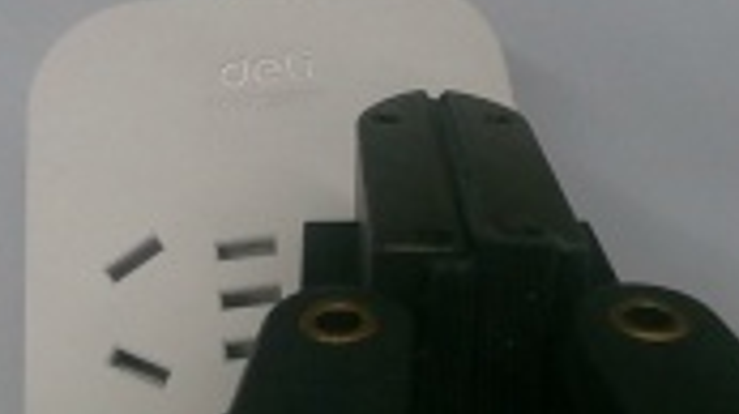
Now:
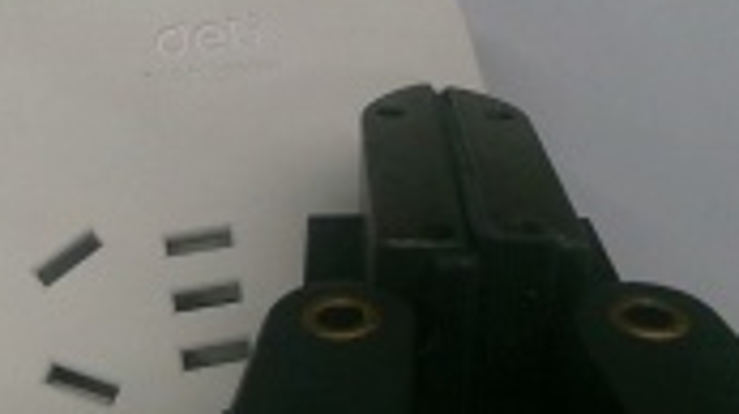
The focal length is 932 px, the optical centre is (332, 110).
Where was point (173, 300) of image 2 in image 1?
[220, 299]
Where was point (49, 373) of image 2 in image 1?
[113, 357]
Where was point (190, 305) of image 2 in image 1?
[235, 303]
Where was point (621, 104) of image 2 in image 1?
[681, 134]
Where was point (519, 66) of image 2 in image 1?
[579, 96]
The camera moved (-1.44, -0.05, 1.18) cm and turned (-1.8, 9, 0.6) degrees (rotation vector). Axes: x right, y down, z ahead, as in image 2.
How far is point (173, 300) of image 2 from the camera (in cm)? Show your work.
Match in image 1: (220, 299)
Lens distortion: small
Corrected for the turn = (220, 299) rotated by (1.8, -9, -0.6) degrees = (70, 276)
Shift in x = 70 - 173 = -103 px
Pixels from centre = 70 - 332 = -262 px
Depth = (focal length * move right - pixels from centre * move ahead) / shift = (932 * (-1.44) - (-262) * 1.18) / (-103) = (-1342.08 - (-309.16)) / (-103) = -1032.92 / (-103) = 10.0 cm
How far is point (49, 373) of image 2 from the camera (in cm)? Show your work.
Match in image 1: (113, 357)
Lens distortion: small
Corrected for the turn = (113, 357) rotated by (1.8, -9, -0.6) degrees = (-44, 341)
Shift in x = -44 - 49 = -93 px
Pixels from centre = -44 - 332 = -376 px
Depth = (focal length * move right - pixels from centre * move ahead) / shift = (932 * (-1.44) - (-376) * 1.18) / (-93) = (-1342.08 - (-443.68)) / (-93) = -898.4 / (-93) = 9.7 cm
